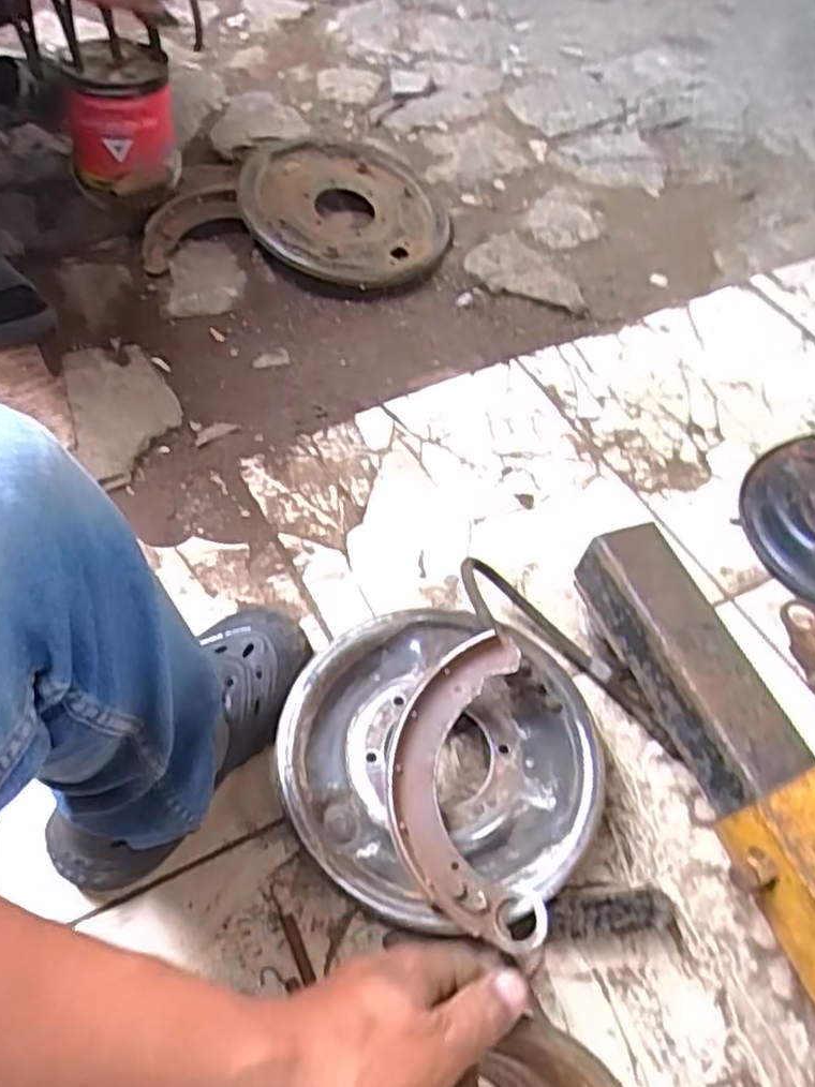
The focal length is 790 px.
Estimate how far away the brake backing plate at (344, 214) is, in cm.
113.9
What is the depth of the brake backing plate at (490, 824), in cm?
69.5
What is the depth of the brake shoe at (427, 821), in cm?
63.1
